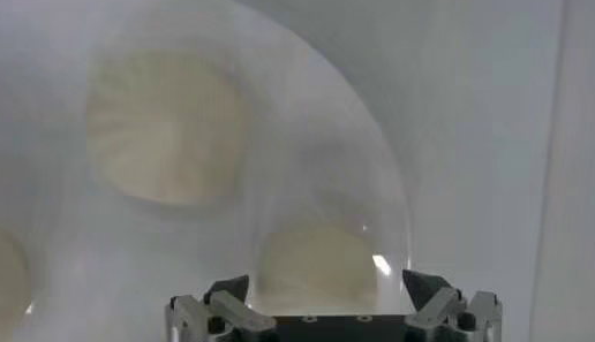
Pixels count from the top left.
[request] Given 400 mm, is point column 419, row 104 nearer the camera than that?
[reply] yes
[request] Guess how far point column 447, row 93 is from the lens. Tell me briefly.
[reply] Roughly 295 mm from the viewpoint.
[request] how far away is point column 504, row 165 from point column 534, row 145
Tell me briefly.
[reply] Roughly 41 mm.
[request] Which one is farther, camera-wise: point column 43, row 236 or point column 504, row 165? Tell me briefly.
[reply] Point column 504, row 165, it's more distant.
[request] Which is the closer of the two, point column 74, row 310 or point column 534, row 145? Tell me briefly.
[reply] Point column 74, row 310, it seems.
[request] Depth reading at point column 383, row 281? Tell me briefly.
[reply] It's 263 mm away.
